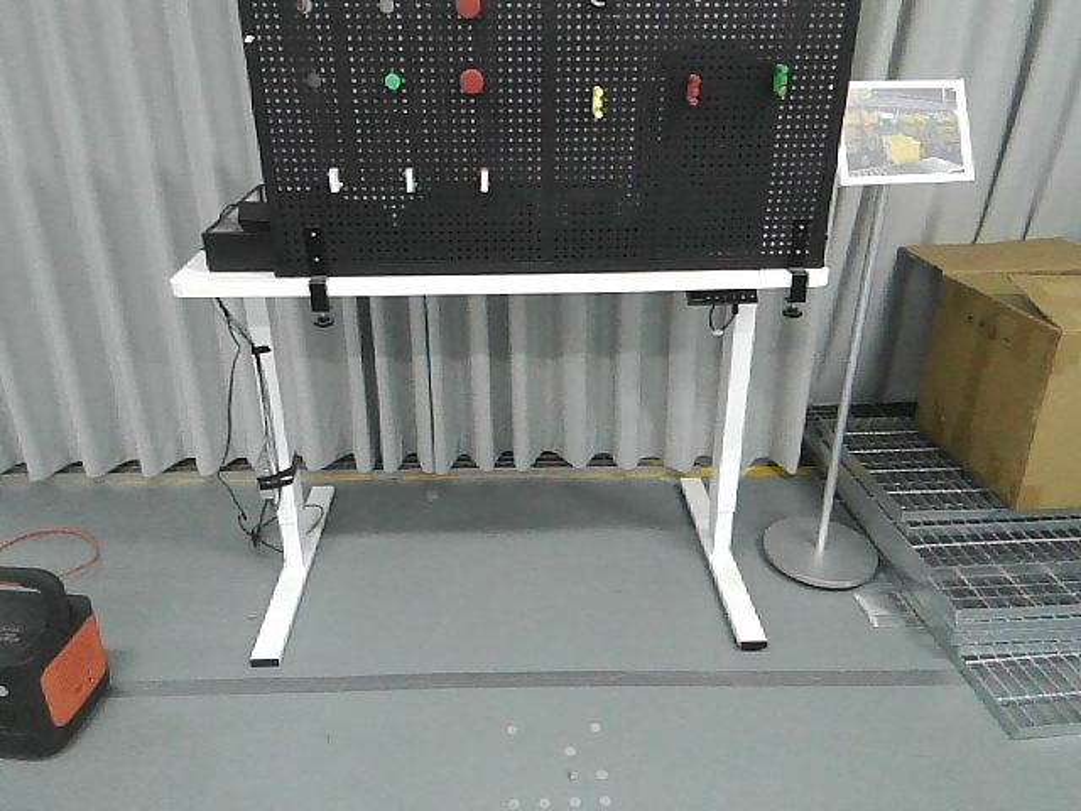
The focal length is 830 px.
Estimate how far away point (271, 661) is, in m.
1.789
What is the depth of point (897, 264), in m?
2.367
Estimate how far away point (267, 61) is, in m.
1.344
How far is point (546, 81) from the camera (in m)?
1.357
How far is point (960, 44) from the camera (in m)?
2.075
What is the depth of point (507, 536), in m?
2.222
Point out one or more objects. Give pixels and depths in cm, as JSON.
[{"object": "orange black power station", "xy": [63, 671], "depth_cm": 154.4}, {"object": "black perforated pegboard panel", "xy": [421, 136], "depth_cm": 137.1}, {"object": "black power cable", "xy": [279, 475], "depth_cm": 193.2}, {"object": "metal sign stand", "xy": [892, 132], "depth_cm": 166.2}, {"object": "cardboard box", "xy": [985, 340], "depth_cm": 195.2}, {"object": "white standing desk", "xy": [720, 509], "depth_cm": 204.4}]
